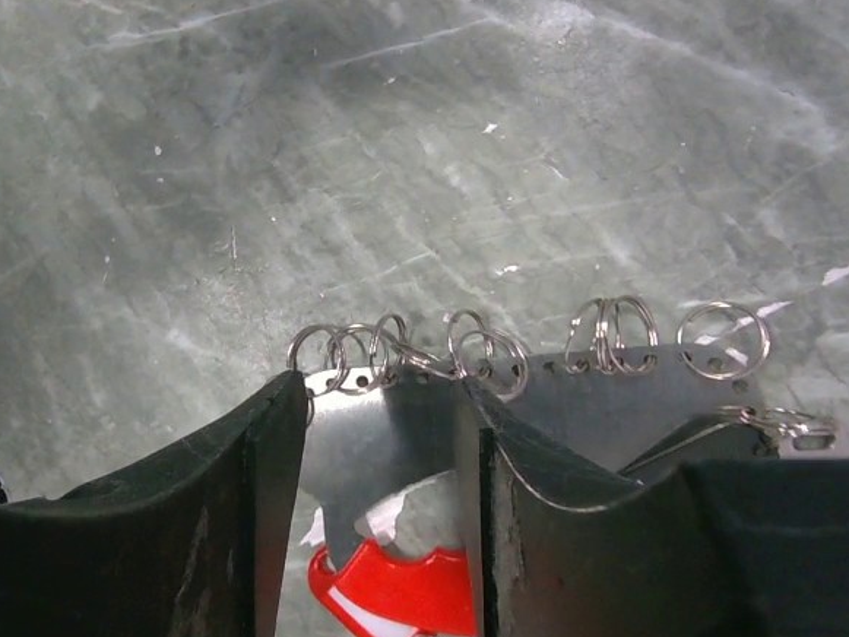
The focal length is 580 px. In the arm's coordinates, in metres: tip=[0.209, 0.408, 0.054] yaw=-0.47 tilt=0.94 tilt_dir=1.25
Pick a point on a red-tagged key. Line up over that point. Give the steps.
Red-tagged key: at (392, 602)
Going straight down, the gripper lands at: (417, 370)
Offset right in the picture ~ -0.008 m
Offset up in the picture ~ -0.076 m
Picture right, in the arm's axes = (cos(yaw), sin(yaw)) = (cos(-0.47), sin(-0.47)) = (0.892, -0.453)
Picture up, in the arm's axes = (-sin(yaw), cos(yaw)) = (0.453, 0.892)
Move = offset right * picture right + offset up * picture up = -0.008 * (0.892, -0.453) + (-0.076) * (0.453, 0.892) = (-0.042, -0.064) m
Goal = tip + move = (0.209, 0.408) + (-0.042, -0.064) = (0.167, 0.344) m
Distance to move = sqrt((-0.042)**2 + (-0.064)**2) = 0.077 m
Lined up to begin with (within 0.02 m)? 0.077 >= 0.02, so no
